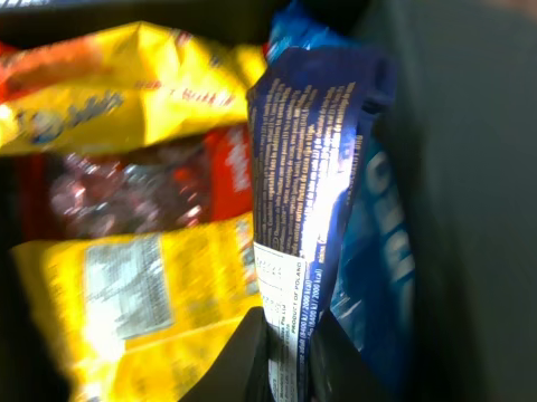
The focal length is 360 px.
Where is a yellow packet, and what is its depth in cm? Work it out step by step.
Position in the image: (129, 87)
Endpoints: (94, 34), (110, 152)
Apparent size = sqrt((110 - 94)**2 + (152 - 34)**2) = 119 px
Real size ~ 4.5 cm
Depth = focal length * real size / apparent size = 360 * 4.5 / 119 = 13.6 cm
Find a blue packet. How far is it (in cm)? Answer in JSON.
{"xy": [373, 290], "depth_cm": 15.5}
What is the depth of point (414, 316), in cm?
15.8
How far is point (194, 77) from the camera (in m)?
0.141
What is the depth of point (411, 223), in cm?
15.5
